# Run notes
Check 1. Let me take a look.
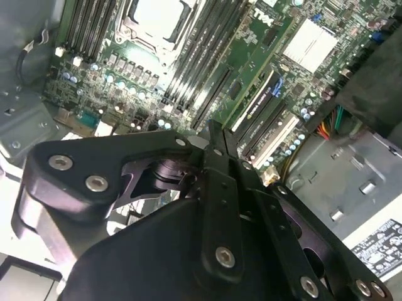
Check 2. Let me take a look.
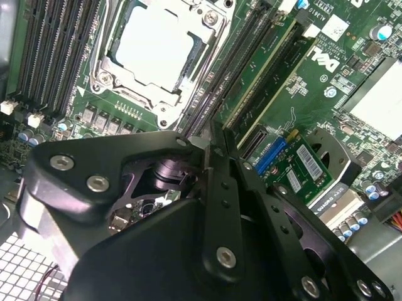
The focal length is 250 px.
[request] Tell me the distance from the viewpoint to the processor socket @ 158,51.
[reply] 0.163 m
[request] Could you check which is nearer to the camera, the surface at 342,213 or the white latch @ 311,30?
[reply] the white latch @ 311,30
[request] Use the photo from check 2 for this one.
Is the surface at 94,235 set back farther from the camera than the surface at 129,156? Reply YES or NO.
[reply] NO
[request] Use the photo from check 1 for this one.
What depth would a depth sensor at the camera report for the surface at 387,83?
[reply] 0.224 m
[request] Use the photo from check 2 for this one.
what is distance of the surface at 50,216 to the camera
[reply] 0.068 m
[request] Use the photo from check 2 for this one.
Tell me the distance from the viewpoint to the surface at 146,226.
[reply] 0.071 m
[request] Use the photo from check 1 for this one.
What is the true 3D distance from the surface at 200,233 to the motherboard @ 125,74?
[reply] 0.269 m
